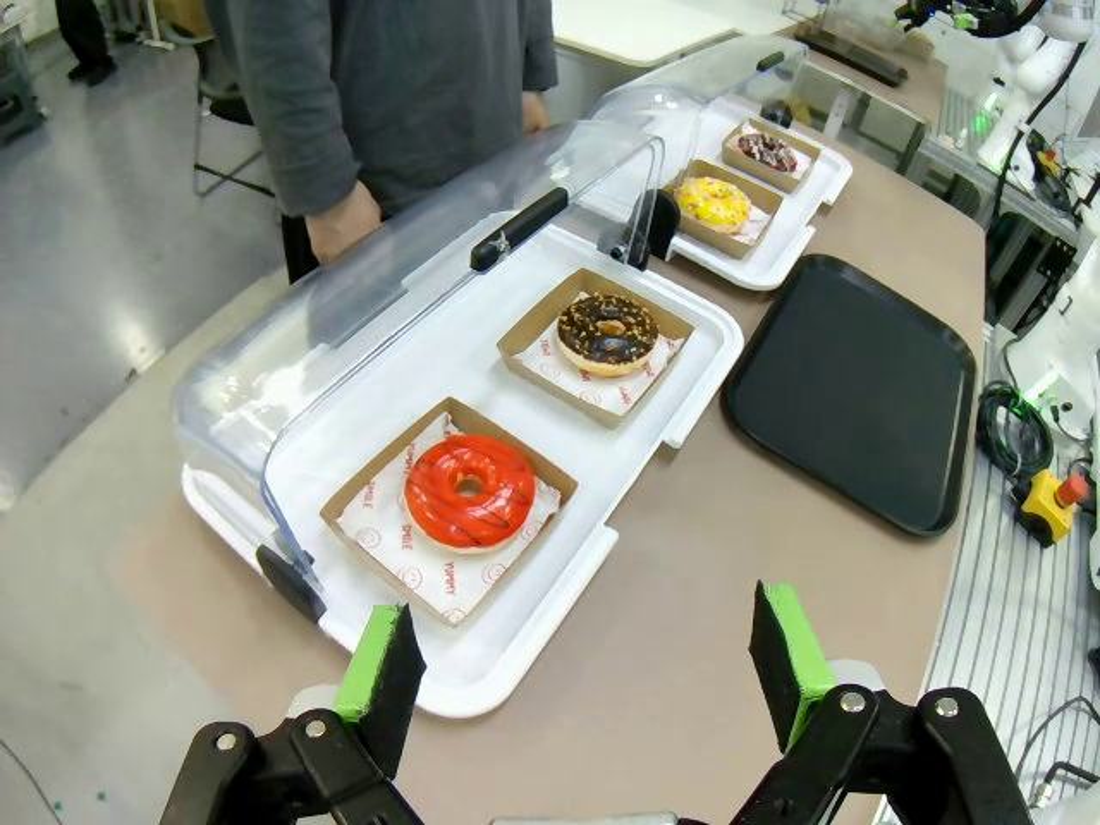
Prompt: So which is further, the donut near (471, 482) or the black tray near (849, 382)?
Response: The black tray

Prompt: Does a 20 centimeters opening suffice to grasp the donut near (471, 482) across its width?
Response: Yes

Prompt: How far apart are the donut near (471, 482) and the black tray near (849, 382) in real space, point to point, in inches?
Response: 16.3 inches

